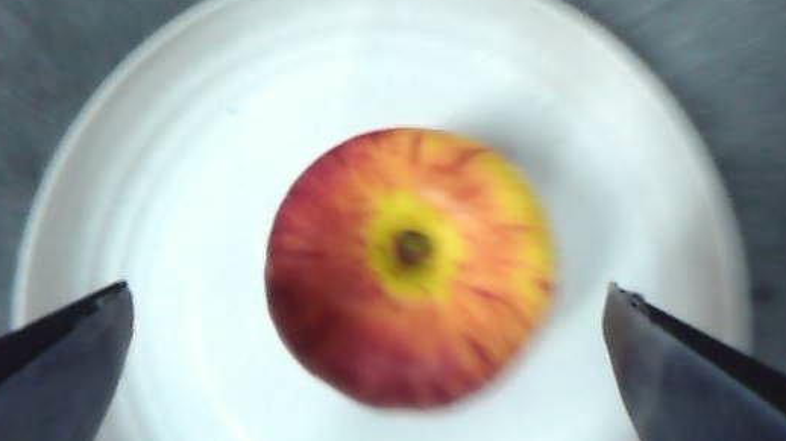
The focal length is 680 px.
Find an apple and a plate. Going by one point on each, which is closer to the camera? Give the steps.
Apple: at (410, 258), depth ≈ 14.3 cm
Plate: at (222, 440), depth ≈ 20.6 cm
Compare the depths: 14.3 < 20.6
Closer: apple
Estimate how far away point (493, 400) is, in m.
0.20
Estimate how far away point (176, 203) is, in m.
0.22
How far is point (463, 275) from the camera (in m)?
0.14
